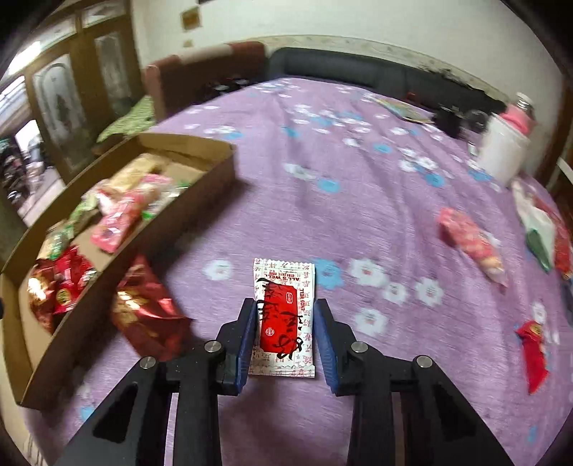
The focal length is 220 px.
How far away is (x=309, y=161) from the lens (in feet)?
0.718

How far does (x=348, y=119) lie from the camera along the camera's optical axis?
0.305 metres

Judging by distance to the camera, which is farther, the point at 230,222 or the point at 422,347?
the point at 230,222

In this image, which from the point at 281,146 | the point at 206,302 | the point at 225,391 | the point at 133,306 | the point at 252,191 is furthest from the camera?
the point at 281,146

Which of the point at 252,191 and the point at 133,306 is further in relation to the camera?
the point at 252,191

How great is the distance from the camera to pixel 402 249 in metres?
0.152

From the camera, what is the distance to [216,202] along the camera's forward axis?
0.611ft

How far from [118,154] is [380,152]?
0.355 m

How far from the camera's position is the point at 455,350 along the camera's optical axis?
0.101 metres

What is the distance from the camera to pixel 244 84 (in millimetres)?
1142

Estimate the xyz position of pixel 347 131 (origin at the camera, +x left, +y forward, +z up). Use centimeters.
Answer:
(-9.1, 27.0, 16.3)

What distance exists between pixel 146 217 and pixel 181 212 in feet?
0.147

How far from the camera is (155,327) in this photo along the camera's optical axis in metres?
0.097

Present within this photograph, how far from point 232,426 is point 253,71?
182.4 cm

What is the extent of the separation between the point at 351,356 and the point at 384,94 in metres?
1.410

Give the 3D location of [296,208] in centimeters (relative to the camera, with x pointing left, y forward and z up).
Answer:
(-1.1, 17.8, 3.1)

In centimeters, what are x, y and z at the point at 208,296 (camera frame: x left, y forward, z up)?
(4.8, 13.4, -3.2)

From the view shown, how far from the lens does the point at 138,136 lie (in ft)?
0.791

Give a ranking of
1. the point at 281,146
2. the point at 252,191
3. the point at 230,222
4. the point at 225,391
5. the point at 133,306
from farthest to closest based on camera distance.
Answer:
1. the point at 281,146
2. the point at 252,191
3. the point at 230,222
4. the point at 133,306
5. the point at 225,391

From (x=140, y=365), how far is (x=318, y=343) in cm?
8.2

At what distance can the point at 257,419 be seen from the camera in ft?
0.292

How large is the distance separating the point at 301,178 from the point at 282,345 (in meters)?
0.150

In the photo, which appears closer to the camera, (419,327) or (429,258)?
(419,327)
